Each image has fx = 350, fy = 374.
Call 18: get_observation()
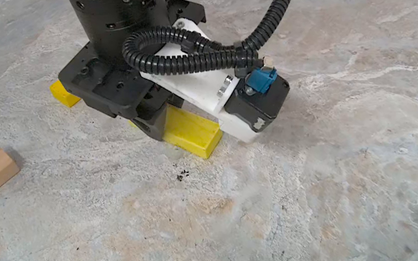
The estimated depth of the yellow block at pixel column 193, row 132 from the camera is 31.3 centimeters.
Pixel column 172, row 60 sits 19.8 centimeters from the camera.
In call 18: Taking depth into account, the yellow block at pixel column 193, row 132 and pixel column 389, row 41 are 24.8 centimeters apart.
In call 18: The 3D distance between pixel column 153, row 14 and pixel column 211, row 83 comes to 5.8 centimeters.
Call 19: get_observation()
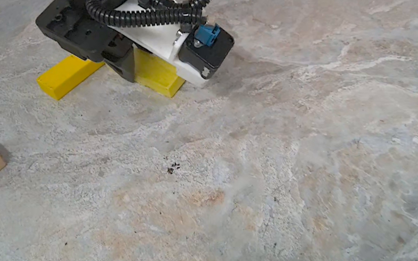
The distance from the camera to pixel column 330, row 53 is 37.0 centimeters.
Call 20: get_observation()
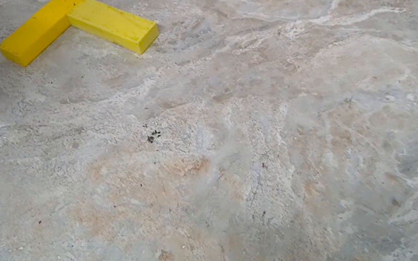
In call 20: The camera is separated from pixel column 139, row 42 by 31.9 centimeters.
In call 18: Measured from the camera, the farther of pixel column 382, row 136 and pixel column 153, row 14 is pixel column 382, row 136.
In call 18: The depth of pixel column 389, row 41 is 38.4 centimeters.
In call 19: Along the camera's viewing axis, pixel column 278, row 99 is 33.8 centimeters out.
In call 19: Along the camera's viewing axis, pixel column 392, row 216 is 25.9 centimeters out.
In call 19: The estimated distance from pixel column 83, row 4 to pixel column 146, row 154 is 12.8 centimeters.
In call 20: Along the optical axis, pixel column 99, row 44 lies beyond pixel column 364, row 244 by 11.7 centimeters.
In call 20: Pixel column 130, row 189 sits 26.0 centimeters from the camera.
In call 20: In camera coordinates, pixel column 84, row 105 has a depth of 30.4 centimeters.
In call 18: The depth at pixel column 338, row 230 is 26.5 centimeters.
